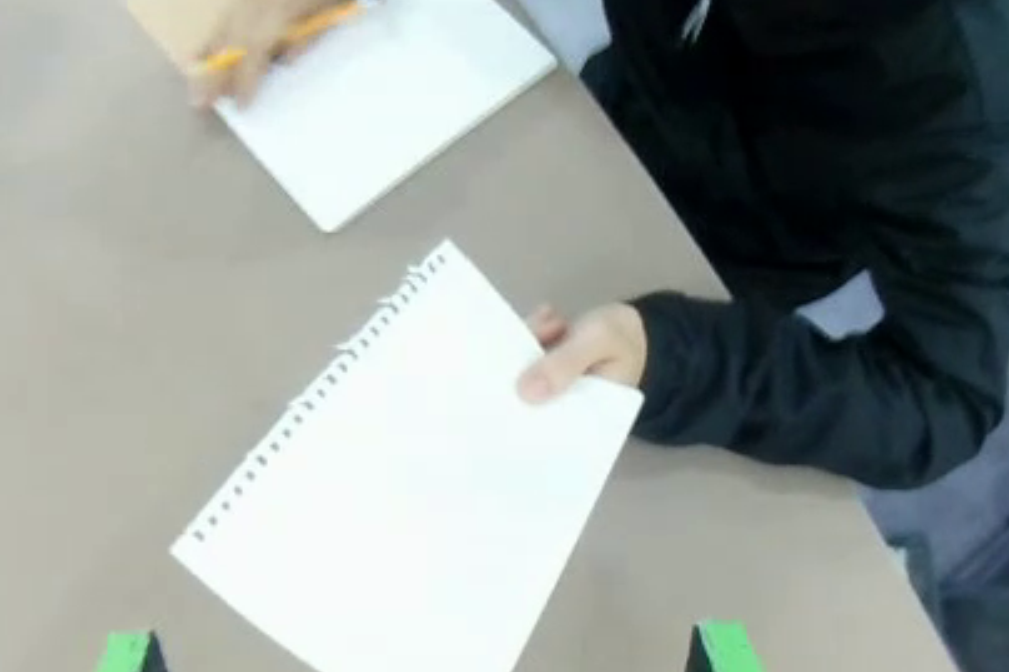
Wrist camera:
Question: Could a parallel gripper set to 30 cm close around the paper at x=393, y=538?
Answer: yes

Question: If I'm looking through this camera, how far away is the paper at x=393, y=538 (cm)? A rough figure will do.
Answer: It's about 37 cm away.

